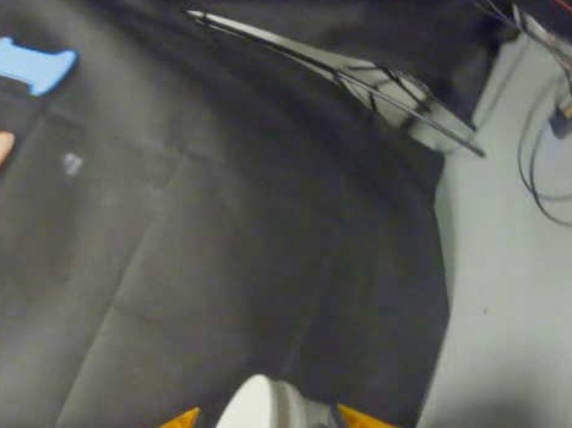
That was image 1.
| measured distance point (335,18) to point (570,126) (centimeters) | 75.7 |
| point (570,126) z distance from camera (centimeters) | 55.7 |
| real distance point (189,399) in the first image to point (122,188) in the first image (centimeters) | 47.3 |
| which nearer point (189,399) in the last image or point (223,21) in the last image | point (189,399) in the last image |
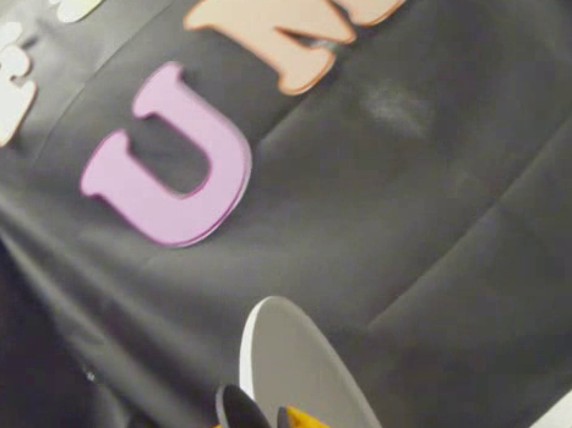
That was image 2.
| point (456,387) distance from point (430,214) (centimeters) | 34.9 |
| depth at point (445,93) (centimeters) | 58.5 |
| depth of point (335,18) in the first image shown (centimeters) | 102.3 |
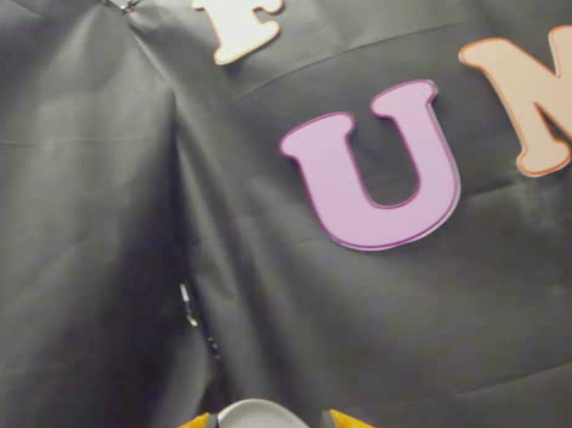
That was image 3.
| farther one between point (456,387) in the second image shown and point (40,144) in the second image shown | point (40,144) in the second image shown |
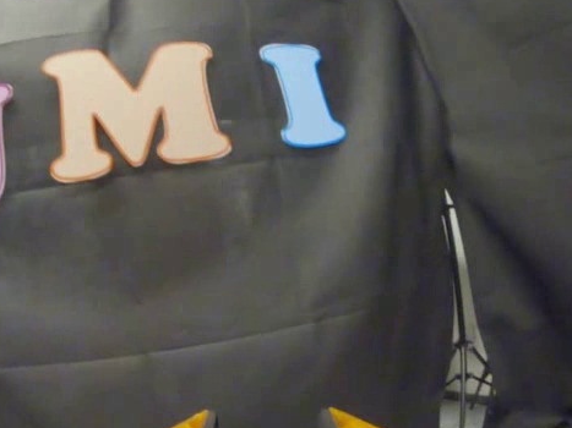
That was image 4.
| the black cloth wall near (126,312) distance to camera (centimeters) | 65.6 |
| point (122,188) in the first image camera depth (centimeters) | 71.2 |
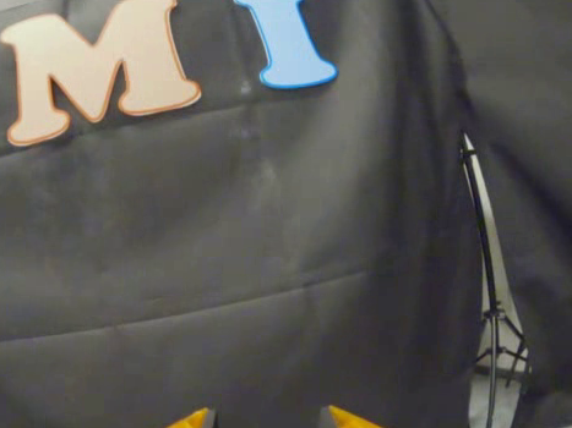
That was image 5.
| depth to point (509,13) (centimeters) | 67.4 |
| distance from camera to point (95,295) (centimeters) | 59.1 |
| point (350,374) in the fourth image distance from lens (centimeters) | 81.3 |
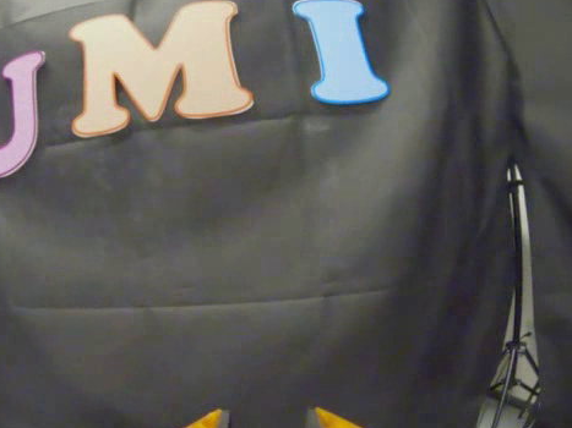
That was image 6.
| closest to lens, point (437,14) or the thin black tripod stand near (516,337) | point (437,14) |
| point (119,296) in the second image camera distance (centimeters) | 65.8 |
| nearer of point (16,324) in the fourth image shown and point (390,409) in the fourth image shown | point (16,324) in the fourth image shown |
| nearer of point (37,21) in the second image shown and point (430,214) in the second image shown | point (430,214) in the second image shown |
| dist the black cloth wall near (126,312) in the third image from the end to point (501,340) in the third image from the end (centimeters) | 107.5 |
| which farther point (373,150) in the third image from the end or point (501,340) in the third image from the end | point (501,340) in the third image from the end |
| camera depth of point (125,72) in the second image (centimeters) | 68.5 |
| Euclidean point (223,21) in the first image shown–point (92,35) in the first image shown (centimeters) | 40.8 |
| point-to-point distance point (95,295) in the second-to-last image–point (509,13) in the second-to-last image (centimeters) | 108.5 |
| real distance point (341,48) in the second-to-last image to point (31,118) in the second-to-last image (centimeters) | 62.0 |
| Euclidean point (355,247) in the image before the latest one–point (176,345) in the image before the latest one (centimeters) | 37.9 |
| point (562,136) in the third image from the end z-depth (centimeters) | 74.9 |
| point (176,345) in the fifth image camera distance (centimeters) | 62.0 |
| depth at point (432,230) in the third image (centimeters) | 64.2 |
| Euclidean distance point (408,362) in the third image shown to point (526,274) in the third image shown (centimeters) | 26.7 |
